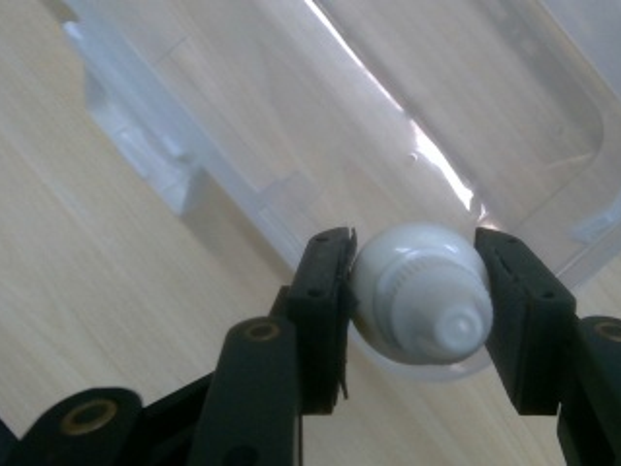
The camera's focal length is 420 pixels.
(1) How wide is the ribbed cap at pixel (x=420, y=292) where the fingers would close on it? Give it in centimetres.
Solution: 2.8 cm
(2) Camera-to-ribbed cap at pixel (x=420, y=292) range? Give it in centimetres.
Solution: 7.6 cm
